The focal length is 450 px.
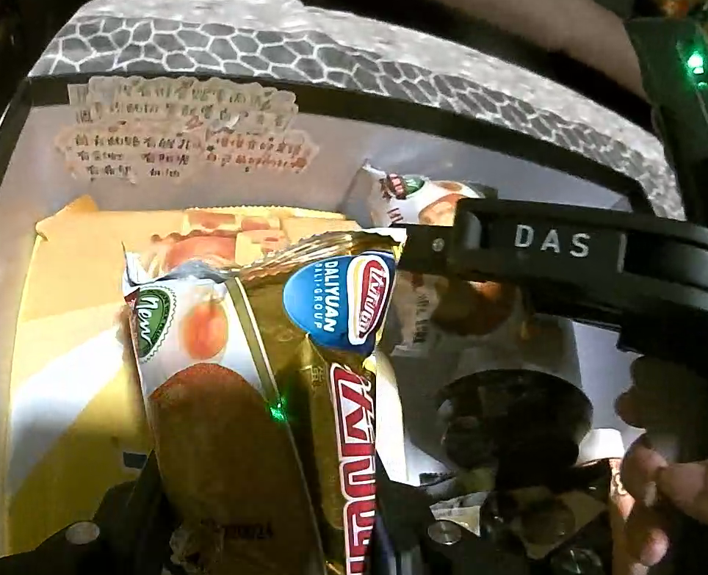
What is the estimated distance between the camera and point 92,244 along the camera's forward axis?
16.2 centimetres

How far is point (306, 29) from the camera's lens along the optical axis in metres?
0.39

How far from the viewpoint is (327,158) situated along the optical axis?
0.21 meters

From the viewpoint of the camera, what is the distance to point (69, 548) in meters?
0.06

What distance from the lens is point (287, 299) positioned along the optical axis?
0.298 feet

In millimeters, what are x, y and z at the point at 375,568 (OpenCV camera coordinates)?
(7, 55, 78)

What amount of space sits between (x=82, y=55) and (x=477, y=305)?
0.36m

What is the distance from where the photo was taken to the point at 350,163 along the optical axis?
8.28 inches

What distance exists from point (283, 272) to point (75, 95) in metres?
0.13

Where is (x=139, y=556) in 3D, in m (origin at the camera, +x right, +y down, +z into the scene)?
(-0.038, 0.049, 0.066)

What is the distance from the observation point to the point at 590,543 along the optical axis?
0.16 meters

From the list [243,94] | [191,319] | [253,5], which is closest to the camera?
[191,319]

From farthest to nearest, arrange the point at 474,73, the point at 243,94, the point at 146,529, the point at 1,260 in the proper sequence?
the point at 474,73 > the point at 243,94 > the point at 1,260 > the point at 146,529

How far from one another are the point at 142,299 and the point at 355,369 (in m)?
0.05

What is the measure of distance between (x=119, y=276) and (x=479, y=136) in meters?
0.17

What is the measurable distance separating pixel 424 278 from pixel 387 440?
0.06 m

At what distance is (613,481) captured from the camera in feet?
0.58

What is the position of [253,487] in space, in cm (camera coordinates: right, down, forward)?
(-1.9, 3.9, 8.1)

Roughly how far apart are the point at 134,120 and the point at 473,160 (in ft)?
0.52

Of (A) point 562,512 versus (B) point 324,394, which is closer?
(B) point 324,394

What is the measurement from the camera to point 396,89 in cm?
39.5

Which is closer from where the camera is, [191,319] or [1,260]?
[191,319]

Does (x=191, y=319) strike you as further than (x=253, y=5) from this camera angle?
No
